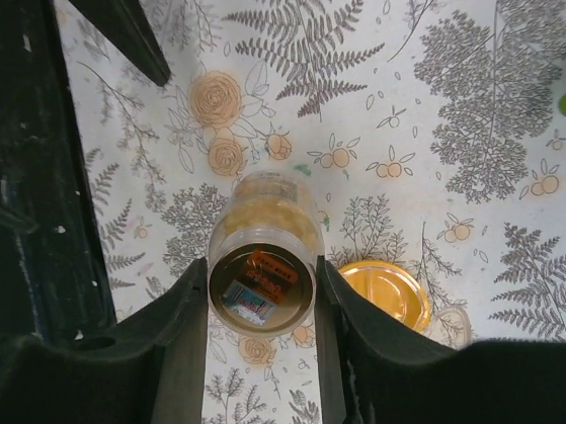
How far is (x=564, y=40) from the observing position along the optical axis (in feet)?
0.80

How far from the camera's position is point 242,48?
27.6cm

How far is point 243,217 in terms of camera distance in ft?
0.50

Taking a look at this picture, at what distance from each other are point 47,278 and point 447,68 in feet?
1.14

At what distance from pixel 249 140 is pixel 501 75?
0.547 ft

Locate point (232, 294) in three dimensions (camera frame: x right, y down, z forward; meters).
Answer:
(-0.018, 0.029, 0.138)

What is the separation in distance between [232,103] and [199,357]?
0.709 feet

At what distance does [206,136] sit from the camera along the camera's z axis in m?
0.29

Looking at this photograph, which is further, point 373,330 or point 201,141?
point 201,141

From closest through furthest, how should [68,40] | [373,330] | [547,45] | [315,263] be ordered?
[373,330] < [315,263] < [547,45] < [68,40]

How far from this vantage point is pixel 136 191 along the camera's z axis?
303 mm

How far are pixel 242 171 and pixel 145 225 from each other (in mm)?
89

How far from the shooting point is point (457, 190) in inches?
10.42

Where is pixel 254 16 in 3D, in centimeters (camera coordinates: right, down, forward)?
(-1.9, -13.3, 27.1)

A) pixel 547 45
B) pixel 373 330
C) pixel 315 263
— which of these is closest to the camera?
pixel 373 330

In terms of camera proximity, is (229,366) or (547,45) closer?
(547,45)

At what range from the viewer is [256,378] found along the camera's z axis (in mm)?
306

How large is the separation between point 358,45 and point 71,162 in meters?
0.23

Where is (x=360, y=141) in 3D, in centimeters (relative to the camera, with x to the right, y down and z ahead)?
(5.2, -4.8, 27.1)

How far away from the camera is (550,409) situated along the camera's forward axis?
3.2cm

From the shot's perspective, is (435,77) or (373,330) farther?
(435,77)

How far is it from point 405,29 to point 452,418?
0.26m

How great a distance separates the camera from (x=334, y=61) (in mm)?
267
